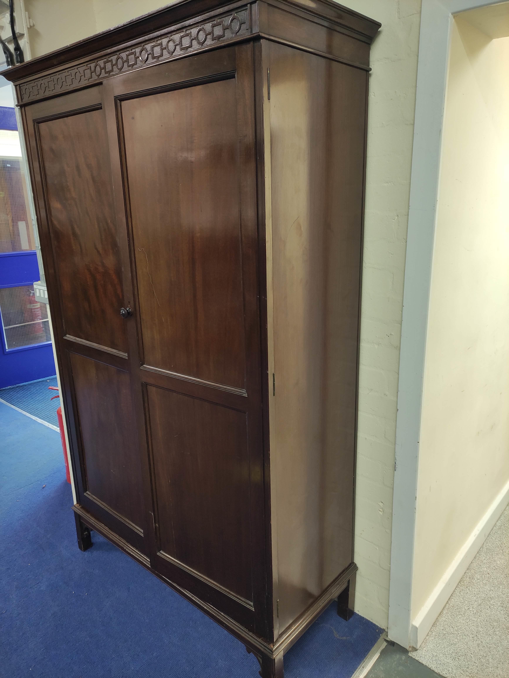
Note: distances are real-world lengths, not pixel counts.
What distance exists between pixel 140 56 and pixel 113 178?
1.16ft

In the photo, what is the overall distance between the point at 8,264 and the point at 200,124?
3527 mm

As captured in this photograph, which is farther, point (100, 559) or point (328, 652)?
point (100, 559)

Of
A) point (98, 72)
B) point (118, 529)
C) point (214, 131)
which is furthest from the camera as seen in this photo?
point (118, 529)

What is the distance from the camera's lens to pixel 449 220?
1.42m

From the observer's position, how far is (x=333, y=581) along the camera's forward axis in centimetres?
167

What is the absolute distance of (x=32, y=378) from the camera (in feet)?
14.3

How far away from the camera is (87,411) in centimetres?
196

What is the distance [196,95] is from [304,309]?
62 centimetres

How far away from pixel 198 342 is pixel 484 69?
1.21m

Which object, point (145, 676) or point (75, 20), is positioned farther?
point (75, 20)

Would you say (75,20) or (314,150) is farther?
(75,20)

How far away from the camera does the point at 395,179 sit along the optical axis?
1404 millimetres

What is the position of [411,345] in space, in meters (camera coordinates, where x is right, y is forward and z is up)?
(0.49, 1.46, -0.02)

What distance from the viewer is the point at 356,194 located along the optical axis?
1.43 m

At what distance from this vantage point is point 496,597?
1.86m

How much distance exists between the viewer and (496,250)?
1794mm

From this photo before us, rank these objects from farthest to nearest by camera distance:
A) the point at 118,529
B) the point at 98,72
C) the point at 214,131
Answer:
the point at 118,529, the point at 98,72, the point at 214,131

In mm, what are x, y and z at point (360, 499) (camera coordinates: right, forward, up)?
(385, 1710, -584)

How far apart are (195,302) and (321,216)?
0.43 meters

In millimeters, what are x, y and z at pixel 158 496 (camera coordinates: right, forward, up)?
(-345, 1685, -566)

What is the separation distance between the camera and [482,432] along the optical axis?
2.00 metres

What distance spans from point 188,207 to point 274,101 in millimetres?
365
